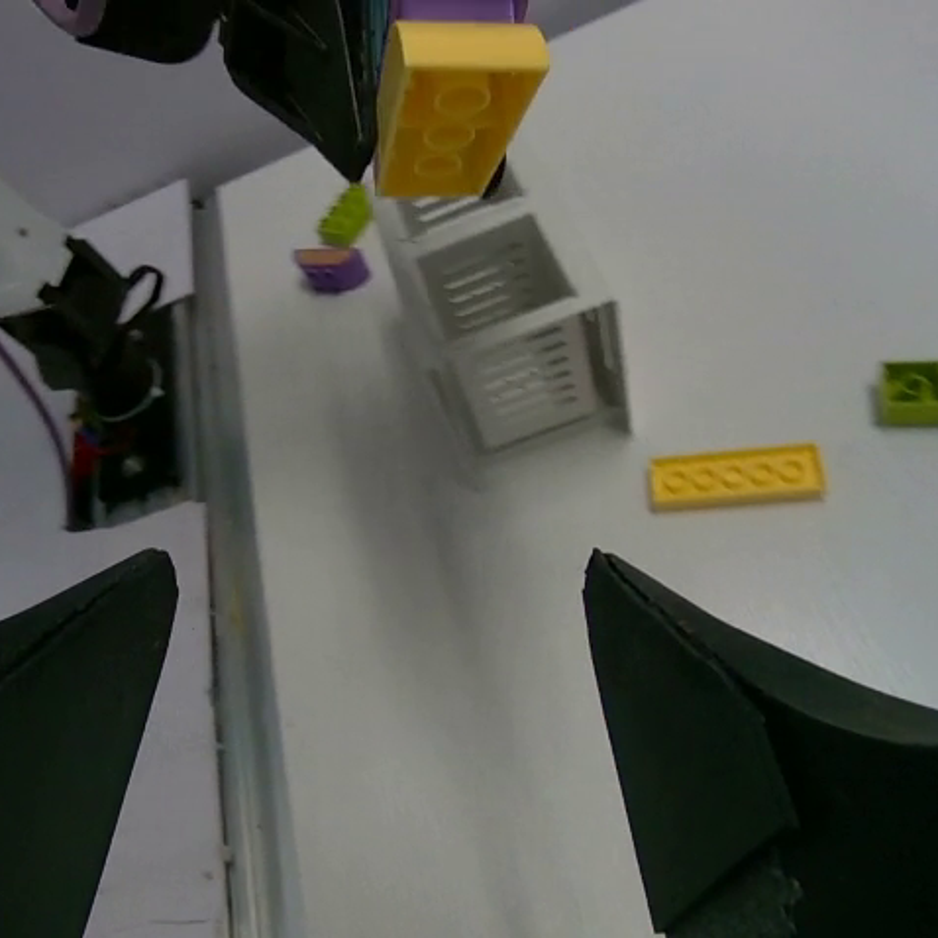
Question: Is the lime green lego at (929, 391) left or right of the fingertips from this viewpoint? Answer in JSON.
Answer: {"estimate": "right"}

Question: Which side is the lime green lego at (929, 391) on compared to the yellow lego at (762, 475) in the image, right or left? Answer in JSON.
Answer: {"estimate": "right"}

